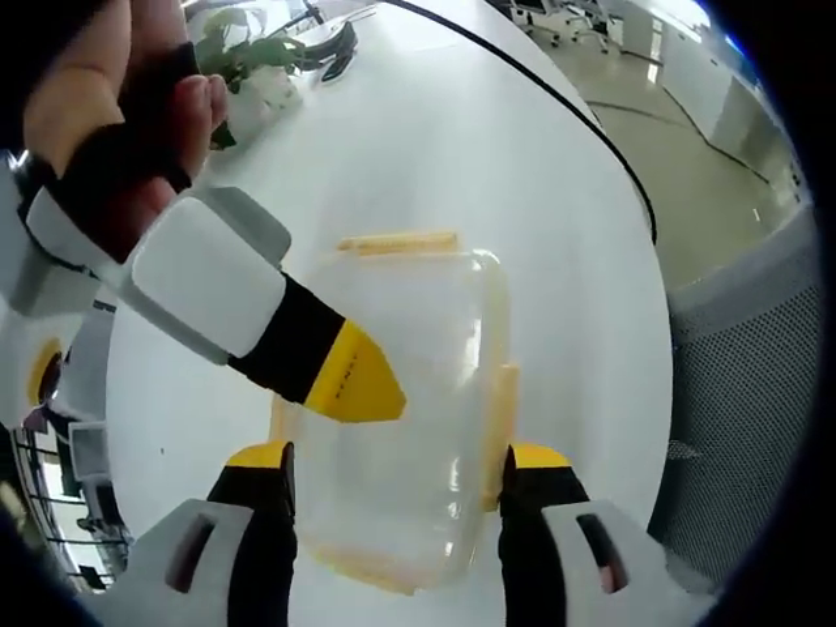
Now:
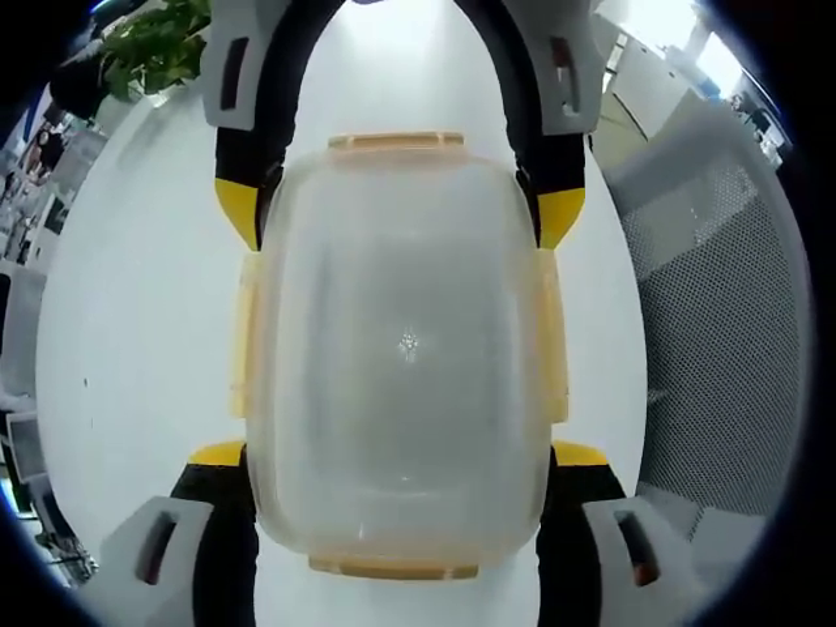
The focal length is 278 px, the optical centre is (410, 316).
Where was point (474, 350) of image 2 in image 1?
[477, 530]
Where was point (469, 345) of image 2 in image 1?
[473, 527]
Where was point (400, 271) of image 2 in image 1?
[421, 468]
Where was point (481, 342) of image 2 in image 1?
[483, 526]
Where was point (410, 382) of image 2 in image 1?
[424, 543]
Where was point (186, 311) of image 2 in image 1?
[249, 443]
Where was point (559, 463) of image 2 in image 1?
on the gripper
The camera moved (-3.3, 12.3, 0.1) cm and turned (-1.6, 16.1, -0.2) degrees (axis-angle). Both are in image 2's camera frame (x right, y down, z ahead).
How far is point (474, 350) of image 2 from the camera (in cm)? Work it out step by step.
In image 1: (477, 530)
Lens distortion: too large to triangulate
Estimated depth ≈ 15.3 cm
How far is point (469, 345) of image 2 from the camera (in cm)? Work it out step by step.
In image 1: (473, 527)
Lens distortion: too large to triangulate
Estimated depth ≈ 15.4 cm
